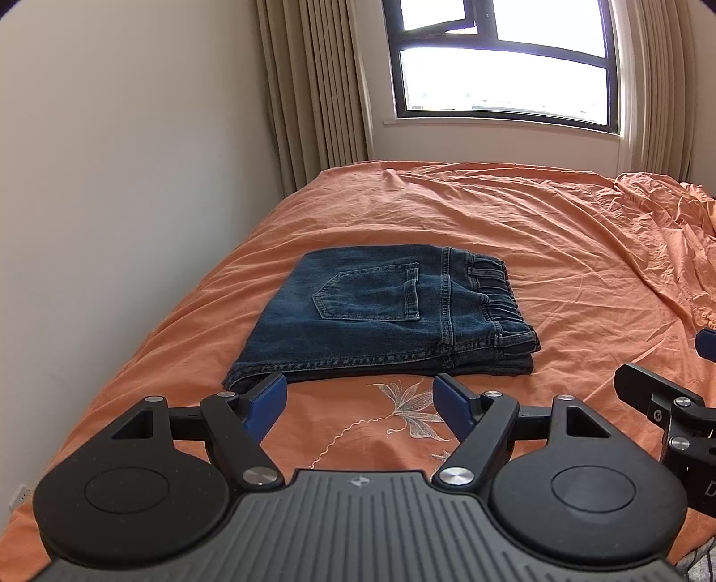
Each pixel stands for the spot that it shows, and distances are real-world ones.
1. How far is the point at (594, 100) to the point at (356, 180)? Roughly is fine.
About 1.82 m.
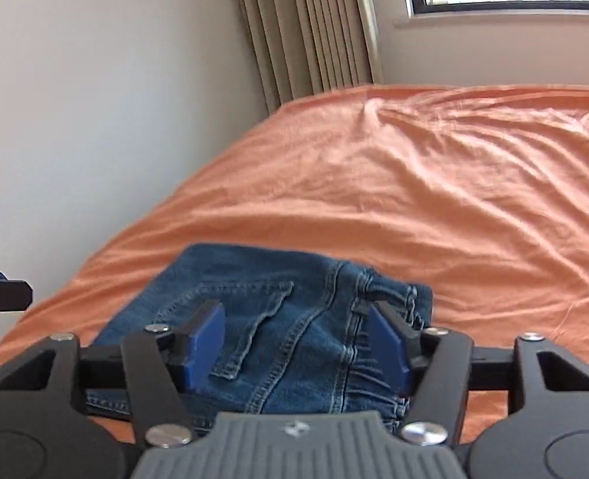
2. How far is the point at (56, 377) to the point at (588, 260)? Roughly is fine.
About 0.54 m.
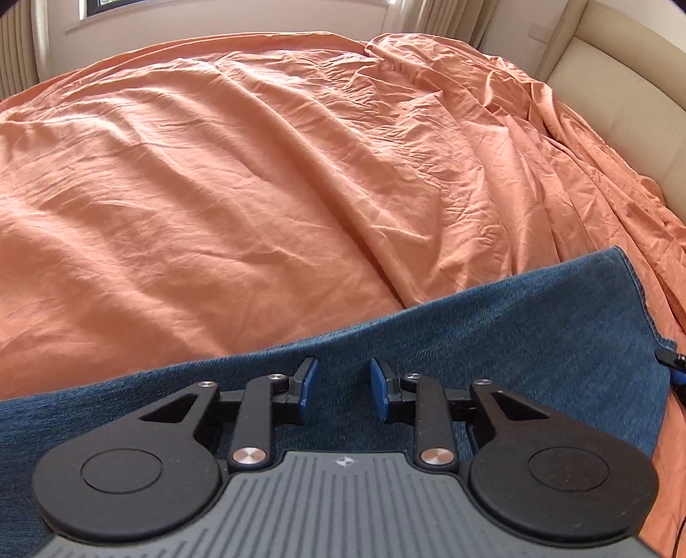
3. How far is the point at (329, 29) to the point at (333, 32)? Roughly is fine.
About 0.03 m.
